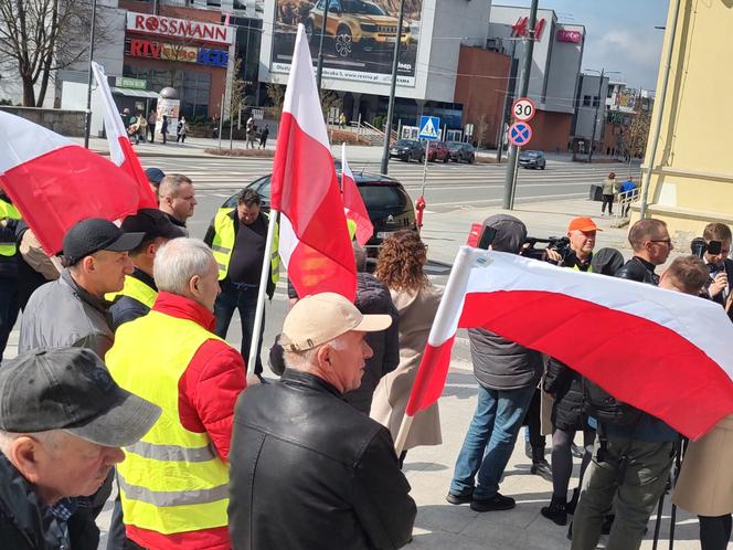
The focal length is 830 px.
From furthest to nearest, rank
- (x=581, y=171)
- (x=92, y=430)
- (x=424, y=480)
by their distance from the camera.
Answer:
1. (x=581, y=171)
2. (x=424, y=480)
3. (x=92, y=430)

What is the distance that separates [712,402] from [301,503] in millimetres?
2084

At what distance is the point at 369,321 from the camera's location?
2949 millimetres

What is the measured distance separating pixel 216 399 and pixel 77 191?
2126mm

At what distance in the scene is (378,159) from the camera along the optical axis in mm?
49688

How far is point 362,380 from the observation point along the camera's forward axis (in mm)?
4473

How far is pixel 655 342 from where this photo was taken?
3.58m

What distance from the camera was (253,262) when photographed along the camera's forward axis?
7.15 m

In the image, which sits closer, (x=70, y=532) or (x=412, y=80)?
(x=70, y=532)

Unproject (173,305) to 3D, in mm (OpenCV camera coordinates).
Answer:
(-772, 122, 3328)

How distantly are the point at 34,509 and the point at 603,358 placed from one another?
2.59 m

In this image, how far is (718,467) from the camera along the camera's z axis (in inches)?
158

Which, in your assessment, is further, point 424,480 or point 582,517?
point 424,480

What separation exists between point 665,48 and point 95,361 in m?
18.5

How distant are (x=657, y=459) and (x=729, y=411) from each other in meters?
0.60

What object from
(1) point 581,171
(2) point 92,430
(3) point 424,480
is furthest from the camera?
(1) point 581,171

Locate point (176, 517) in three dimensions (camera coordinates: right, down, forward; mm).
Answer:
(-731, 931, 3191)

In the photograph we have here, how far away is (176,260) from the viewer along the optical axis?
3375mm

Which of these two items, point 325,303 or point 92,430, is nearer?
point 92,430

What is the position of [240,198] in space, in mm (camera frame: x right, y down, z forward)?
(-1100, -668, 7230)

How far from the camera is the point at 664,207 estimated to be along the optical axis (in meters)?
18.1

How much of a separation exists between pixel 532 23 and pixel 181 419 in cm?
2254

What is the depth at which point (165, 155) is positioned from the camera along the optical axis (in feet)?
122
